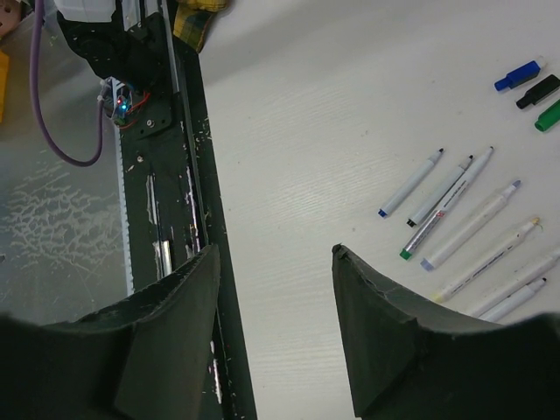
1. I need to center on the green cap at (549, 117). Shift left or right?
Right, I think.
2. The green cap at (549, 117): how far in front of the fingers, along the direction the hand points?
It's 16.4 centimeters.
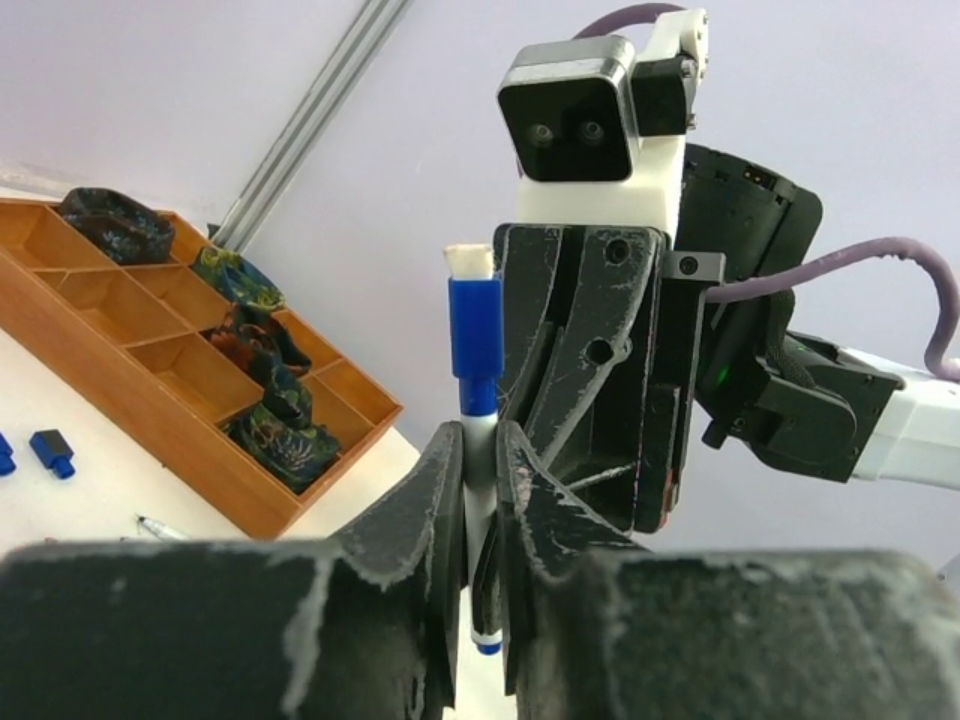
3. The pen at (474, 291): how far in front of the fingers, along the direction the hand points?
It's 1.5 centimeters.
